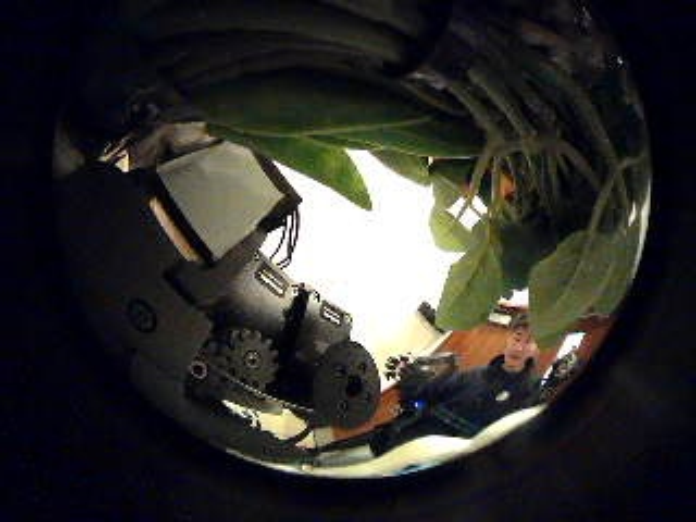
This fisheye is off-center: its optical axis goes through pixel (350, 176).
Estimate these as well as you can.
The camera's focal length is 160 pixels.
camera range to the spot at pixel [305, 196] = 110 cm
